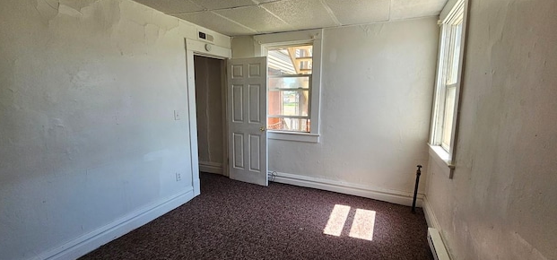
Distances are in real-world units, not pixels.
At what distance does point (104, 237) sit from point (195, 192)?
3.98ft

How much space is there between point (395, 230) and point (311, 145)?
1.52 metres

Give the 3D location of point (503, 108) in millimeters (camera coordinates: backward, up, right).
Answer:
(-1188, 106, 1085)

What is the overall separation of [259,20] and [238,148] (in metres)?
1.92

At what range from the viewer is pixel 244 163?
3881 mm

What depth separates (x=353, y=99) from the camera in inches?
127

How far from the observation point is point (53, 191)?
1.91m

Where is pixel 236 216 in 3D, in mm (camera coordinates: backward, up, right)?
(-2806, -991, -484)

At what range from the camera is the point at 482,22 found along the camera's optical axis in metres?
1.54

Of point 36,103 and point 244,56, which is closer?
point 36,103

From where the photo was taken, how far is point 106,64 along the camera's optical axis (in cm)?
220

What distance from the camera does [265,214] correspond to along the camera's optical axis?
112 inches

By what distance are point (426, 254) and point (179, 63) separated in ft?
10.6

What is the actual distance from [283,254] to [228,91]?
99.8 inches

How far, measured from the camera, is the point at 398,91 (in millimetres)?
3004

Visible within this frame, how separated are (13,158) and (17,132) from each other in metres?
0.18

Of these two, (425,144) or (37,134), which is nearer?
(37,134)

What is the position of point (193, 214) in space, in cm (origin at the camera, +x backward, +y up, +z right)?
(-286, -99, -100)

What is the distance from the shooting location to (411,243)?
2.30 metres

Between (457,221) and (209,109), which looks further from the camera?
(209,109)

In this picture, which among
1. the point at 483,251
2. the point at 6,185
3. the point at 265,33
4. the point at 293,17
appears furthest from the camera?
the point at 265,33

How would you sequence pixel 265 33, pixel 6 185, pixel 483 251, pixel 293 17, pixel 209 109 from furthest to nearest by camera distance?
1. pixel 209 109
2. pixel 265 33
3. pixel 293 17
4. pixel 6 185
5. pixel 483 251

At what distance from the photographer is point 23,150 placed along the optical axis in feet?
5.71
